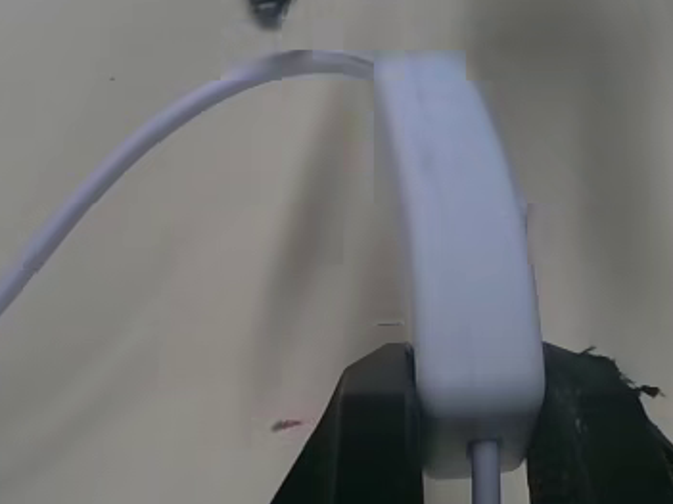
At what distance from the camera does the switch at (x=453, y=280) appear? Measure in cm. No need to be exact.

Somewhere near 8 centimeters.

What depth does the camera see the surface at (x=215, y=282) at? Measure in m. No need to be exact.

The depth is 0.21 meters.

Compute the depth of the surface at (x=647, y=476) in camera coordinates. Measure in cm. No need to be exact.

Somewhere near 7 centimeters.

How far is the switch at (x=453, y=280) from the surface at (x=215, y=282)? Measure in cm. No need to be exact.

I get 14 centimeters.

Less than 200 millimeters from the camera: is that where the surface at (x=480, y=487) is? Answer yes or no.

yes

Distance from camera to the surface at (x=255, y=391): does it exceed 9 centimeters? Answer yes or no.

yes

